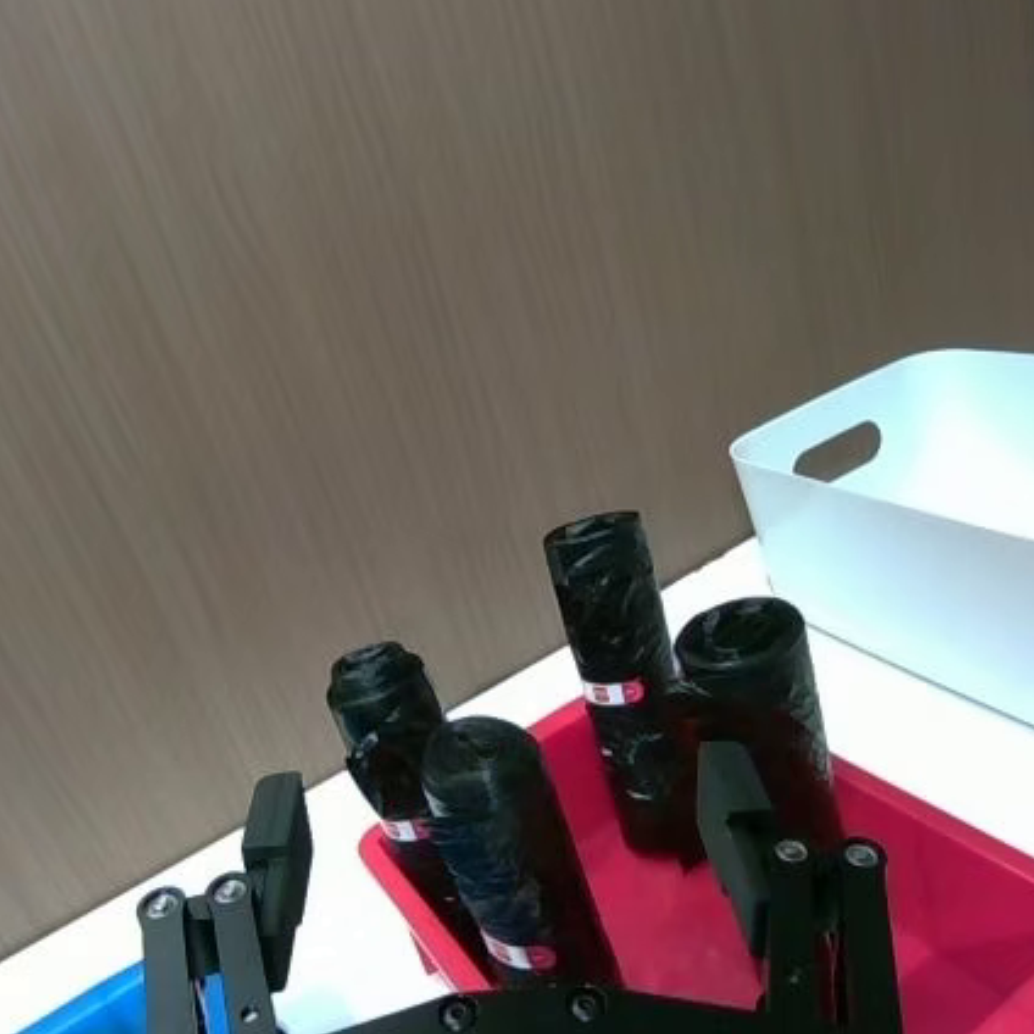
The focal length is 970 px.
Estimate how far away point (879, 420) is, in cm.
65.4
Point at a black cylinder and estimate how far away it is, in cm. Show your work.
Location: (498, 827)
Opposite edges: (454, 880), (572, 839)
Apparent size = √((572 - 454)² + (880 - 839)²) = 125 px
Actual size ≈ 4.1 cm
Depth = focal length · actual size / apparent size = 970 · 4.1 / 125 = 31.8 cm
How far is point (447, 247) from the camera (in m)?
0.58
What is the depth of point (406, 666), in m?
0.39
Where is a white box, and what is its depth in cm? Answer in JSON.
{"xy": [1030, 549], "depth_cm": 41.9}
